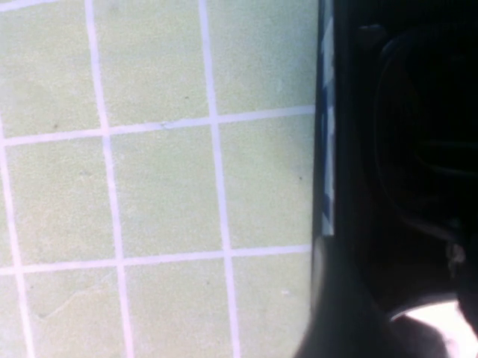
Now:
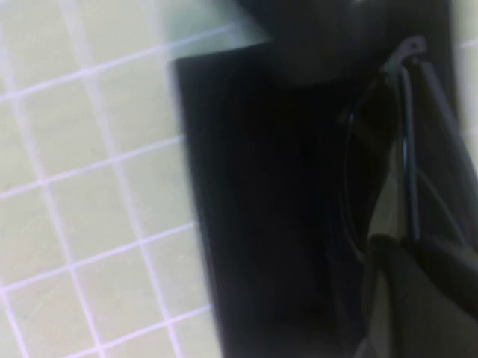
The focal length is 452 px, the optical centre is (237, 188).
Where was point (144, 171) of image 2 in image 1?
[255, 147]
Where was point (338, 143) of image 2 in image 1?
out of view
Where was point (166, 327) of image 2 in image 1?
out of view
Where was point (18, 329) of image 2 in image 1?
[29, 330]
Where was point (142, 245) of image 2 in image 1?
[225, 259]
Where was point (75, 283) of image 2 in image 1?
[119, 289]
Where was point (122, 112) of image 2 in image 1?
[243, 49]
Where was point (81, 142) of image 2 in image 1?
[173, 83]
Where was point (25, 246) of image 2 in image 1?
[61, 218]
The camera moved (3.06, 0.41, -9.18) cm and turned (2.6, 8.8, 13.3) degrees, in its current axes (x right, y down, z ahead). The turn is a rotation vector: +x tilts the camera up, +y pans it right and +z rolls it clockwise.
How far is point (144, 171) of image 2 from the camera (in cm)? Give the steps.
In image 1: (255, 147)
Lens distortion: small
With the camera's turn undone = (255, 147) rotated by (-2.6, -8.8, -13.3) degrees = (178, 172)
Parallax in x = 178 - 144 = 34 px
Pixels from centre = 178 - 237 = -59 px
Depth = (focal length × move right - pixels from centre × move ahead) / parallax = (452 × 3.06 - (-59) × (-9.18)) / 34 = (1383.12 - 541.62) / 34 = 841.5 / 34 = 24.8 cm
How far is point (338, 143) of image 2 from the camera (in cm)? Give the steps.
In image 1: out of view, so can't triangulate
Depth ≈ 24.6 cm
